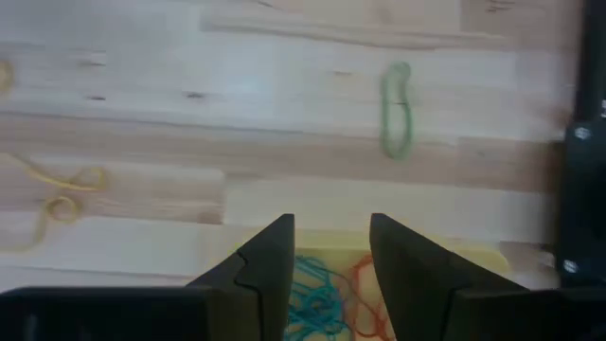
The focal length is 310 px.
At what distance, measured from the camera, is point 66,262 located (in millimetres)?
245

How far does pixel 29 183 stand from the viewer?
24.2cm

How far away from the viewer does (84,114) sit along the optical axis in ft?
0.796

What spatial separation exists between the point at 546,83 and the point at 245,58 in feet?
0.855

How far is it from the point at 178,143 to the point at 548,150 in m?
0.317

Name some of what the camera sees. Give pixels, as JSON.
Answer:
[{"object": "green band", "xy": [397, 109]}]

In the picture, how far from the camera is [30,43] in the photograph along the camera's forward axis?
23.8cm

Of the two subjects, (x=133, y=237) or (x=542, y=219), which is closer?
(x=133, y=237)

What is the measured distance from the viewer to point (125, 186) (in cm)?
24.6

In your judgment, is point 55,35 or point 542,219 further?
point 542,219

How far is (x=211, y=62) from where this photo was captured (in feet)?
0.812

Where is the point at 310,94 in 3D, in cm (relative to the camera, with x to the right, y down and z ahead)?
(0.5, -6.4, 25.3)

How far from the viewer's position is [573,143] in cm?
24.7

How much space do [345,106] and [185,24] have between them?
0.145 m

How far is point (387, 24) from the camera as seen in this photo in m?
0.255

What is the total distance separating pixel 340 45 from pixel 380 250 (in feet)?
0.669

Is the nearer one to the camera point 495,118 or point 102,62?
point 102,62

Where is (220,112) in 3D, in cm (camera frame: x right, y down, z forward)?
(-6.8, -4.9, 24.9)
